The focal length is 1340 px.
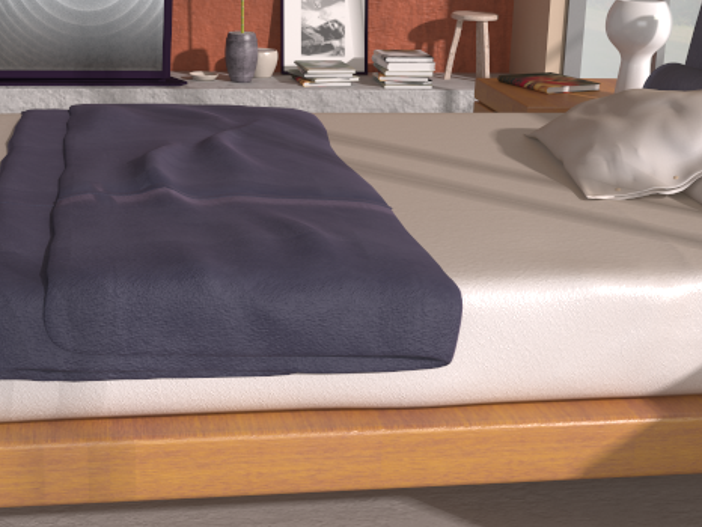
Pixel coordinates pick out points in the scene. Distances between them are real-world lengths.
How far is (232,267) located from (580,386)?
0.72 meters

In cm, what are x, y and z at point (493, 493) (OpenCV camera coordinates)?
(31, 50, 292)

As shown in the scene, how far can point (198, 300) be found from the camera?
237 centimetres

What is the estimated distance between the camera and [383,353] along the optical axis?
2.44 m

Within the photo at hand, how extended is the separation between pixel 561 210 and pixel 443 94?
12.0 feet

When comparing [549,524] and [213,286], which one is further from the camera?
[549,524]

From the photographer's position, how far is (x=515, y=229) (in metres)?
2.86

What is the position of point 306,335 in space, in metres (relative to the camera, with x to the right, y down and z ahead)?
(-0.08, 0.13, 2.41)

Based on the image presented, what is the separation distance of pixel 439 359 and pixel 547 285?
259mm

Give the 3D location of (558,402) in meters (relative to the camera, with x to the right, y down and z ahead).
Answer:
(0.41, 0.27, 2.62)

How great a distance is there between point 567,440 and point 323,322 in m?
0.53

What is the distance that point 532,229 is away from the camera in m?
2.87

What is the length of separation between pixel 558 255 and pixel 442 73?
460cm

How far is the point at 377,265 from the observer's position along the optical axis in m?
2.51

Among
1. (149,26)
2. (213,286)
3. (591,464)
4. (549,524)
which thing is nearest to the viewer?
(213,286)

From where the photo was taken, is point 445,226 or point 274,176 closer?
point 445,226

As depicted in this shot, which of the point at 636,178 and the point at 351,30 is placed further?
the point at 351,30

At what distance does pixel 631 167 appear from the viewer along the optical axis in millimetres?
3238

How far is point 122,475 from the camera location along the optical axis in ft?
7.88

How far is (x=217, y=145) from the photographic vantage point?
3317mm

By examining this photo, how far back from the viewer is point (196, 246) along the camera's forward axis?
252 cm

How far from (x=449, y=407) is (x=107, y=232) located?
75 cm

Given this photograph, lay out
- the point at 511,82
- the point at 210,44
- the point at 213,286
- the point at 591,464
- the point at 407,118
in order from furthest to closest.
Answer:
1. the point at 210,44
2. the point at 511,82
3. the point at 407,118
4. the point at 591,464
5. the point at 213,286
